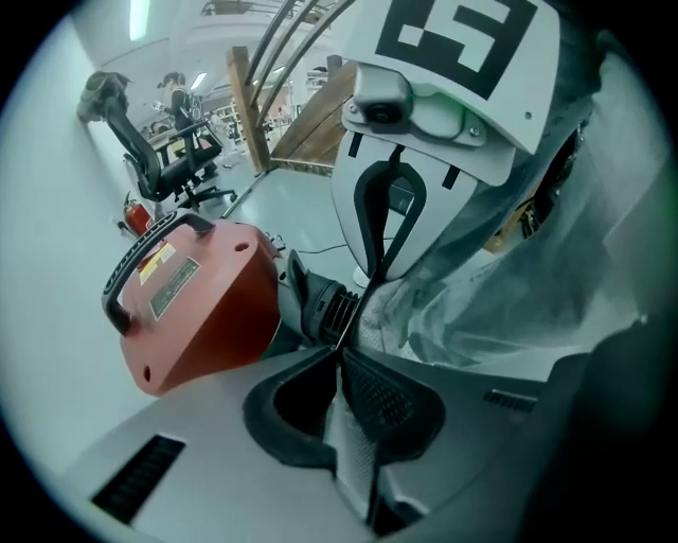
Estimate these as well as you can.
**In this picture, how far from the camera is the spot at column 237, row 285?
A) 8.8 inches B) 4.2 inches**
B

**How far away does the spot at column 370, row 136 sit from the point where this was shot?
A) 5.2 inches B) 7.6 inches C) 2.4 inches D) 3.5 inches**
D

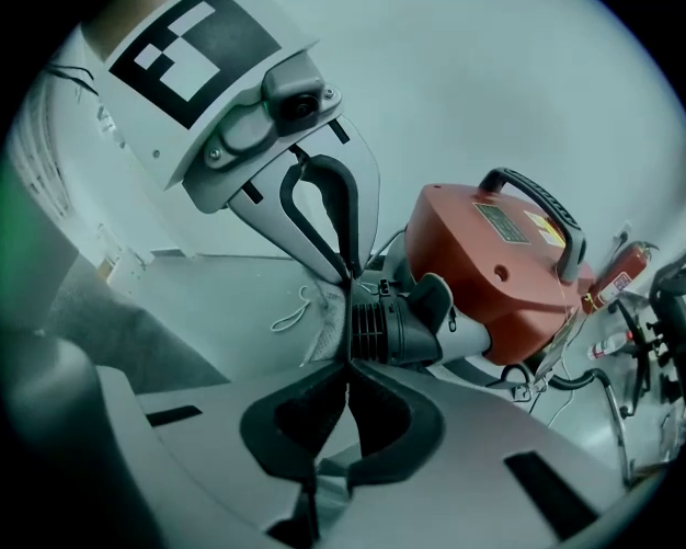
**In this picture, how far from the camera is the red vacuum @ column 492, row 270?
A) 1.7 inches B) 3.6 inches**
B

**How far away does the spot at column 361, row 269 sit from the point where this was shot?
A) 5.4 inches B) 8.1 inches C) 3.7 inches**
A

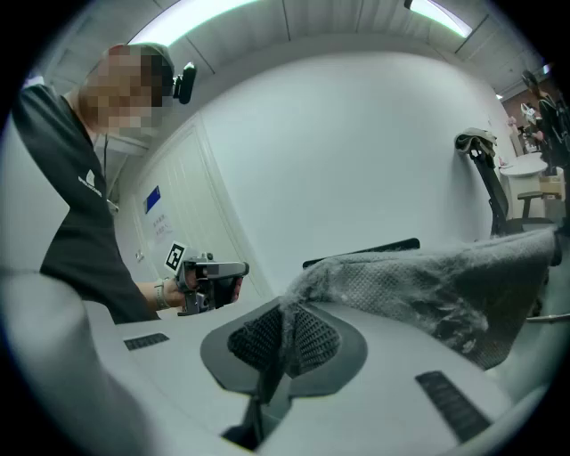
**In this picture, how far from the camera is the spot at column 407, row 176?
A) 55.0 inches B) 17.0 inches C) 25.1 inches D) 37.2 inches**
C

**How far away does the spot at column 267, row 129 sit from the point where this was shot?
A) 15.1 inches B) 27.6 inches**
B

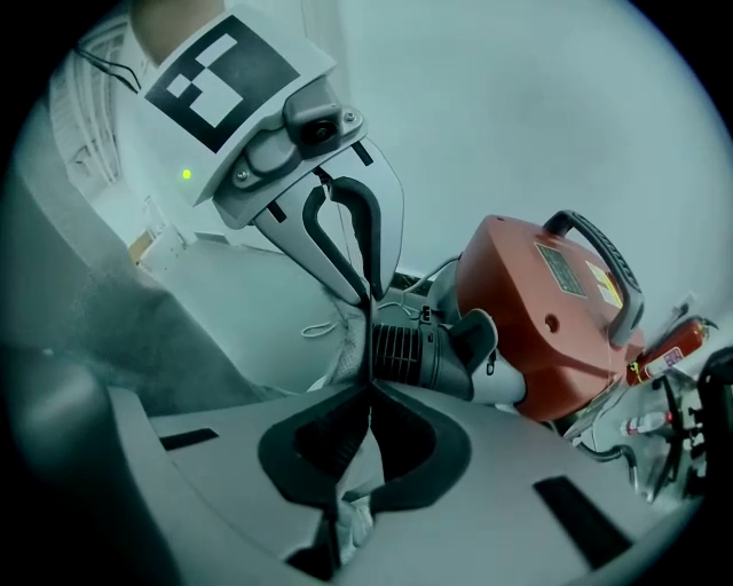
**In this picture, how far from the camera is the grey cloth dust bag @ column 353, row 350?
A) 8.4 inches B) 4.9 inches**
B

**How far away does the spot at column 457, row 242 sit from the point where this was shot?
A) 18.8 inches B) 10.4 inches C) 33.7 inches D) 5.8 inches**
A

